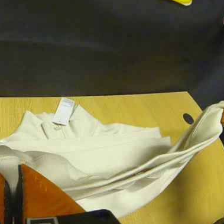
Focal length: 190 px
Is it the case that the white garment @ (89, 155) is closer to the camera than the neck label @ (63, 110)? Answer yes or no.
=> yes
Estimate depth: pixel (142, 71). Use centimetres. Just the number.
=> 52
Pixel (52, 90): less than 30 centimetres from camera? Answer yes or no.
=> no
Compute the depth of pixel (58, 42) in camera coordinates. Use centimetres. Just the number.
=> 34
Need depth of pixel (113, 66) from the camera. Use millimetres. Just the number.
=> 464
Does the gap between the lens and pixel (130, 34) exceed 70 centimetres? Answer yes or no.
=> no
